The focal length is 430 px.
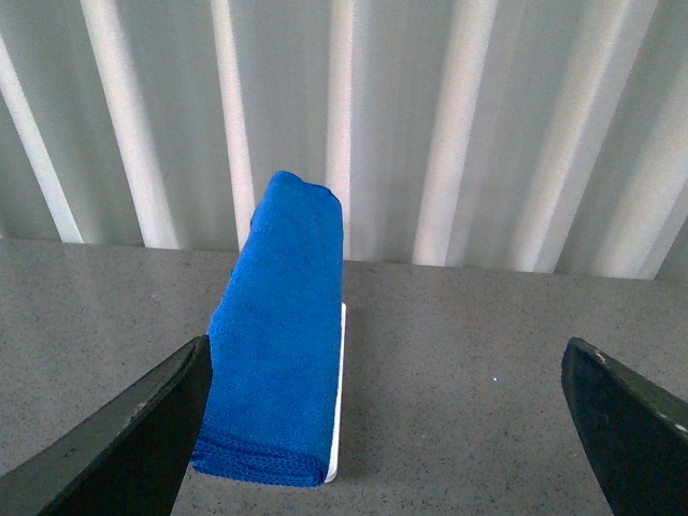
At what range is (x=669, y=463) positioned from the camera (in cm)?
7.1

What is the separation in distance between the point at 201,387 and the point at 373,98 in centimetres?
52.5

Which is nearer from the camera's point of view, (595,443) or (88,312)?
(595,443)

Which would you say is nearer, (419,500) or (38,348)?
(419,500)

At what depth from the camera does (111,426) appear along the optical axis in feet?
0.23

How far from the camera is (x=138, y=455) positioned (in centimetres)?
7.1

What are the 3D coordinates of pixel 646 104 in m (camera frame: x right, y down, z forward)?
(0.398, -0.210, 0.558)

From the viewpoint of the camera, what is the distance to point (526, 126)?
595mm

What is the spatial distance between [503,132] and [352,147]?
0.21m

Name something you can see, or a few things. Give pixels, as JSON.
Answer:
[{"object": "towel", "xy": [276, 344]}]

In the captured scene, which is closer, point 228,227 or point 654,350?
point 654,350

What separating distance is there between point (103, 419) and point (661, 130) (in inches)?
27.75

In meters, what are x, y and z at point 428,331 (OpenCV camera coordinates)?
(0.107, 0.085, 0.542)

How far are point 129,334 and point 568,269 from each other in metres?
0.67

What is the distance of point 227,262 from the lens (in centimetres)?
66.7

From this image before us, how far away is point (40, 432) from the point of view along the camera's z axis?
39.6 centimetres

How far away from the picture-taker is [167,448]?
0.08 meters

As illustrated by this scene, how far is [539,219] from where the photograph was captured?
0.64 meters
